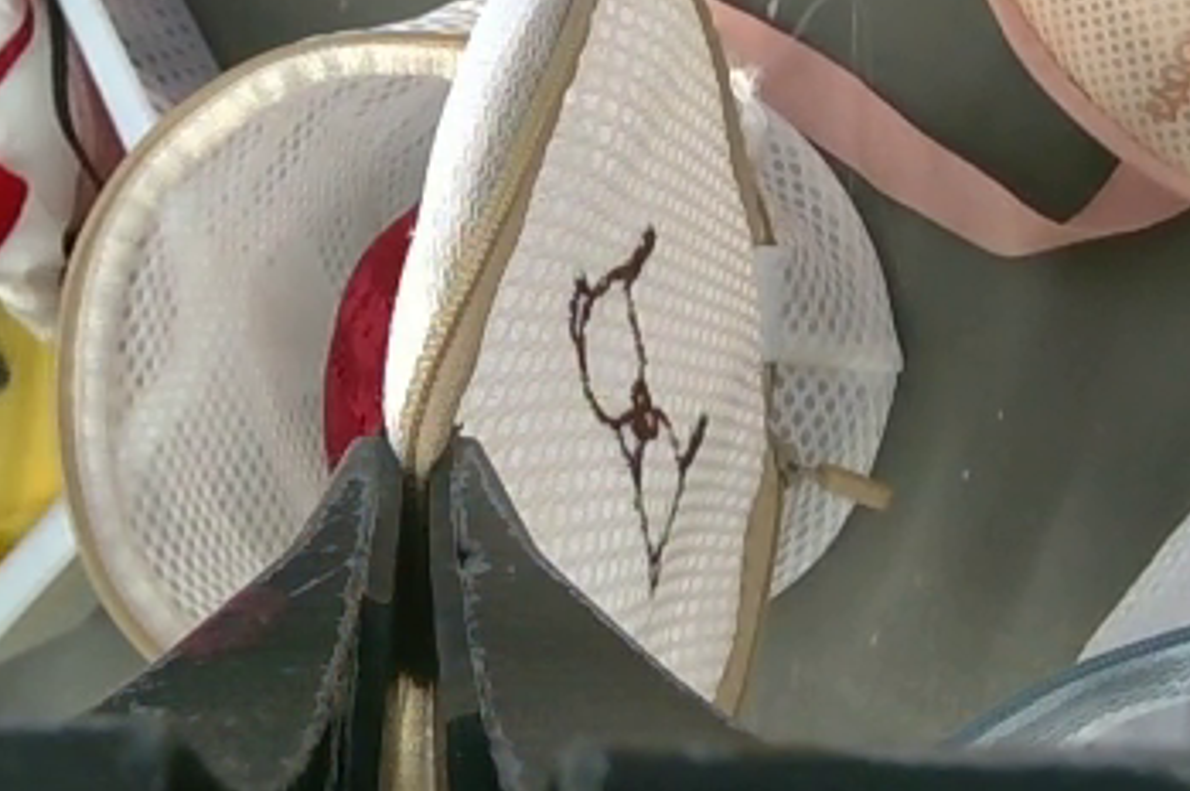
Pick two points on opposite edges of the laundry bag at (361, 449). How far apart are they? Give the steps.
Real size ≈ 20.8 cm
Edge pixels: (96, 587), (847, 198)
Apparent size = √((847 - 96)² + (587 - 198)²) = 846 px
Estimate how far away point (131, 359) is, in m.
0.317
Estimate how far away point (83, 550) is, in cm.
30.8
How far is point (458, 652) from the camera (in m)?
0.088
